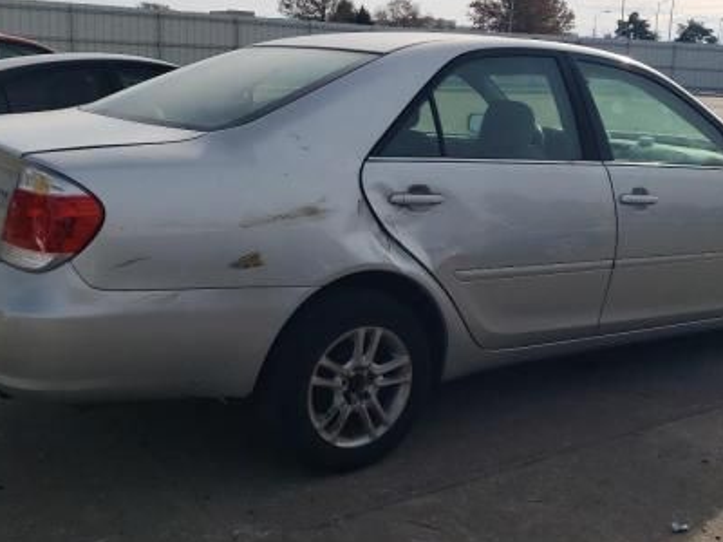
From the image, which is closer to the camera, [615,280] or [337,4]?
[615,280]

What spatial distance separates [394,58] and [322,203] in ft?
2.52

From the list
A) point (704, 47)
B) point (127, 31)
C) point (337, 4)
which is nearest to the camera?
point (127, 31)

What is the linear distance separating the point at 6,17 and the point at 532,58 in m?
27.3

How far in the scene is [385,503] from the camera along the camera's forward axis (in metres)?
3.46

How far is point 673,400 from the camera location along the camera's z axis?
14.8 ft

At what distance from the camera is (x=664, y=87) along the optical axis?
180 inches

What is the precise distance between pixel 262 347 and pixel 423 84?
4.00 feet

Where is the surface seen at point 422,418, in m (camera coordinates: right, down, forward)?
(0.26, 0.64, 4.26)

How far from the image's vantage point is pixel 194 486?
3561 mm

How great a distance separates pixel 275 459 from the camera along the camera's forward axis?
3759 mm

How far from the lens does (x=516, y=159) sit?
12.9ft

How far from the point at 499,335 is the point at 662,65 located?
4964 cm

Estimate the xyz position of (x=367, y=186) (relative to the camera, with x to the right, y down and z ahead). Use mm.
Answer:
(23, -300, 3483)

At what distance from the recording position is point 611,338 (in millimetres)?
4390

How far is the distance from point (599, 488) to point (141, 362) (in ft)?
5.61

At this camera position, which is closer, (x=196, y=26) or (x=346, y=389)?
(x=346, y=389)

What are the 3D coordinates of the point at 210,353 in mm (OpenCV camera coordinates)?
(-492, 268, 3239)

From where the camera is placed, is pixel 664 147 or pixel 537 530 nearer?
pixel 537 530

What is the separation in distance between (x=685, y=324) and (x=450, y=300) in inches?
60.0

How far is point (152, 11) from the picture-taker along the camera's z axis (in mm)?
30978

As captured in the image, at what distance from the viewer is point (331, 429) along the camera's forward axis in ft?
11.7

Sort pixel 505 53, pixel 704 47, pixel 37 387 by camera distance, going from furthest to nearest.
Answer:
pixel 704 47
pixel 505 53
pixel 37 387
